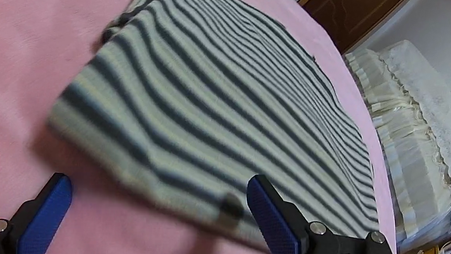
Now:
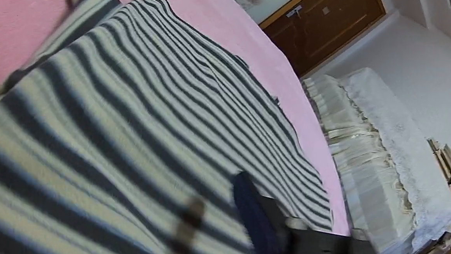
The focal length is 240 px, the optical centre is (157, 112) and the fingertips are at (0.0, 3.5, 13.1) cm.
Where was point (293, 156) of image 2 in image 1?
[331, 107]
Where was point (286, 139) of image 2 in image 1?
[323, 90]
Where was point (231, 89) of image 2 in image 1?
[272, 43]
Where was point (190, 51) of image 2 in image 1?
[235, 13]
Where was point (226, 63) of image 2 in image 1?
[265, 23]
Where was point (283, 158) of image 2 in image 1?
[323, 106]
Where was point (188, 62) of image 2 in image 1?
[235, 20]
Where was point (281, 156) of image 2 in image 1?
[321, 103]
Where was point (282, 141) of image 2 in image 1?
[320, 91]
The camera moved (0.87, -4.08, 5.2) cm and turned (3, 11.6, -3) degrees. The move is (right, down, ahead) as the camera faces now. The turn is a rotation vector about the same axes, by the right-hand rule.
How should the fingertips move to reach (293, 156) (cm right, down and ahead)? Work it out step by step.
Same point in image 1: (331, 107)
Lens distortion: too large to triangulate
Depth ~ 26.2 cm
Right of the camera ~ 16.9 cm
Down from the camera ~ 5.4 cm
Offset = (right, down, depth) - fingertips = (16.9, 5.4, 26.2) - (0.0, 3.5, 13.1) = (16.9, 1.9, 13.1) cm
Between the fingers? no
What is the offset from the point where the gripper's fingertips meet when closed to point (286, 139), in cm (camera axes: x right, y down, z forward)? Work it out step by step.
Same point in image 1: (323, 90)
Lens distortion: too large to triangulate
Depth ~ 26.8 cm
Right of the camera ~ 16.1 cm
Down from the camera ~ 3.3 cm
Offset = (right, down, depth) - fingertips = (16.1, 3.3, 26.8) - (0.0, 3.5, 13.1) = (16.1, -0.2, 13.7) cm
Between the fingers? no
